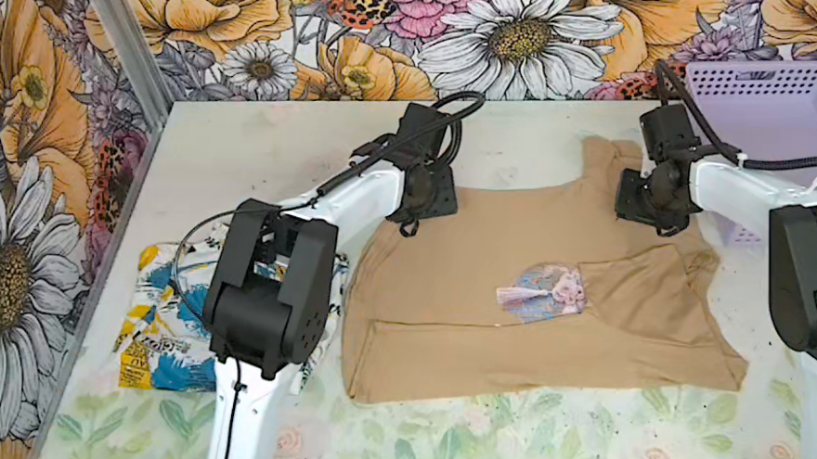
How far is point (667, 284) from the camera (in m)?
1.009
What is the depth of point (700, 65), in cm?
121.3
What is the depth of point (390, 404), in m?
0.899
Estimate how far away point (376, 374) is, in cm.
91.9
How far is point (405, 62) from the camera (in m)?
1.212
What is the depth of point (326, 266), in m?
0.602
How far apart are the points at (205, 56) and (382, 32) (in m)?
0.310
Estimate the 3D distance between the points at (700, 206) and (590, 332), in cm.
26.3
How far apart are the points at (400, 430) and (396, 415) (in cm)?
2.1
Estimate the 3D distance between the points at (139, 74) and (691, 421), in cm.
101.4
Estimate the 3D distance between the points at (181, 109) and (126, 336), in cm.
45.6
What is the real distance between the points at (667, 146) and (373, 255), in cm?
44.3
